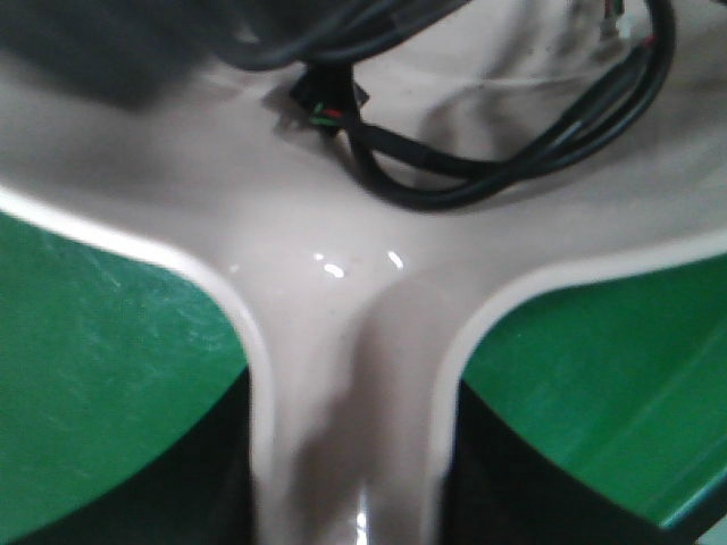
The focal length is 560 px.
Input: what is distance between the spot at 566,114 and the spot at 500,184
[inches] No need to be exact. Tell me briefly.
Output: The estimated distance from the spot at 500,184 to the spot at 566,114 is 1 inch.
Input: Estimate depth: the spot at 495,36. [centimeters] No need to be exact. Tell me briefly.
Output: The camera sees the spot at 495,36 at a depth of 15 centimeters.
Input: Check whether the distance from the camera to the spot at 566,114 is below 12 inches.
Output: yes
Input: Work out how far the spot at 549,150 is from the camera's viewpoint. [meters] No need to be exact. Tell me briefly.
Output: Along the camera's viewing axis, the spot at 549,150 is 0.13 meters out.
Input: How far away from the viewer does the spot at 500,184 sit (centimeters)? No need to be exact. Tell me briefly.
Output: The spot at 500,184 is at a depth of 13 centimeters.
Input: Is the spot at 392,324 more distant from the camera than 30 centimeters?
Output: no
